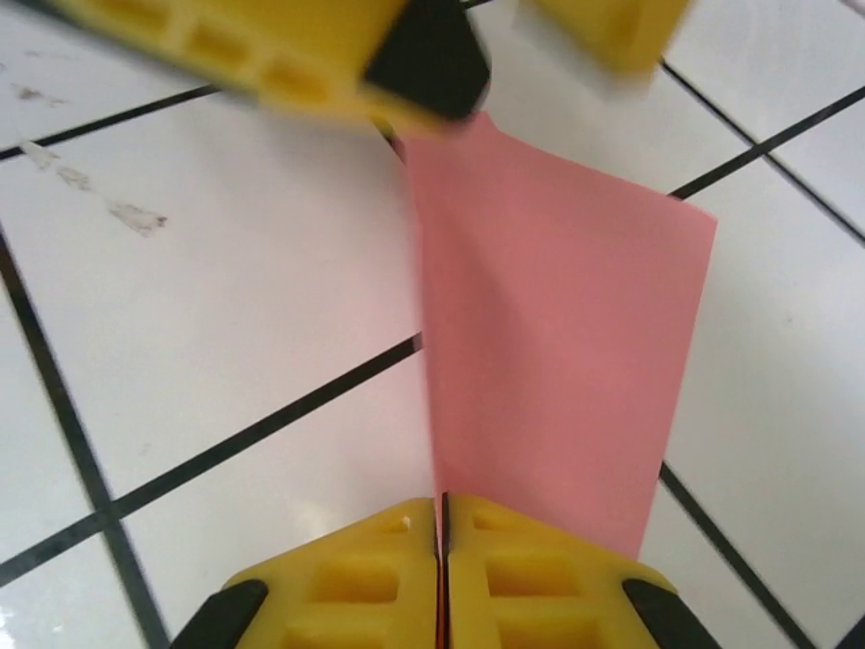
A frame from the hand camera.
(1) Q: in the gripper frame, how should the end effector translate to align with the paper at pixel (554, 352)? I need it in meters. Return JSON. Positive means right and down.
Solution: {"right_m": 0.027, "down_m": -0.011}
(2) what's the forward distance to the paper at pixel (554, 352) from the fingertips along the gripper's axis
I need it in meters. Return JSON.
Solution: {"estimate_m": 0.043}
